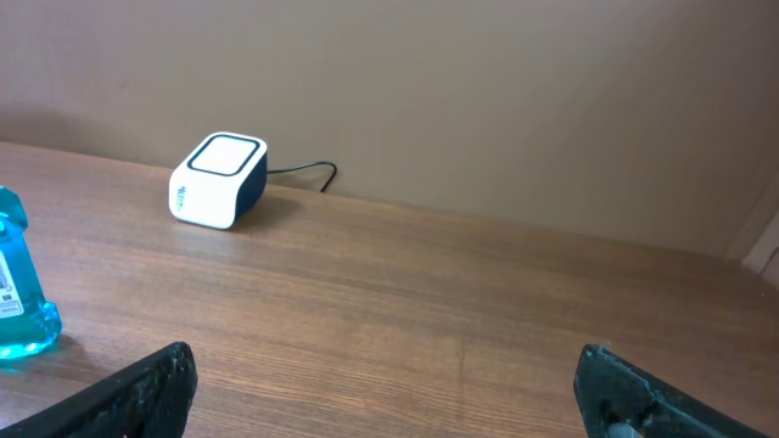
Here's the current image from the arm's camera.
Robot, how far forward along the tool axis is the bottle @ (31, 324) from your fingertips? 5.9in
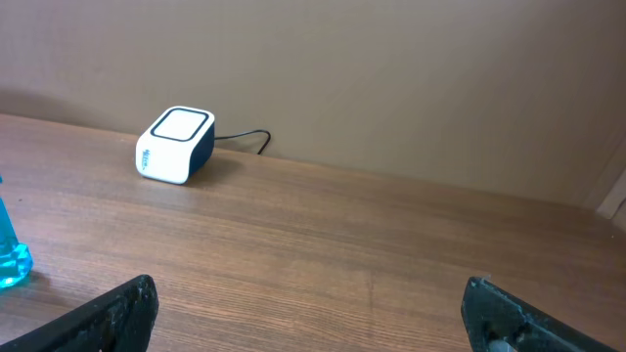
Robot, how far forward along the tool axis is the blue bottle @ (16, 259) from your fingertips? 6.0in
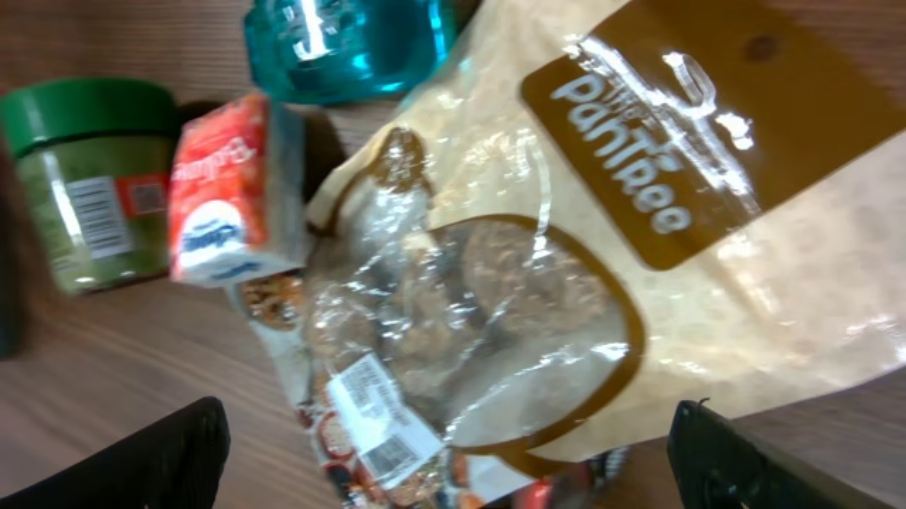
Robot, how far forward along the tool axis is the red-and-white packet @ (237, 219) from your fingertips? 3.5in
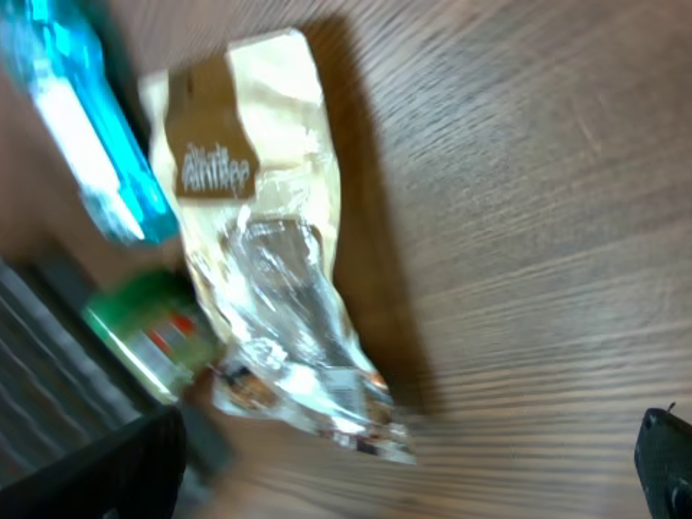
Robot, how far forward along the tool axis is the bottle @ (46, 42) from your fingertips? 7.7in
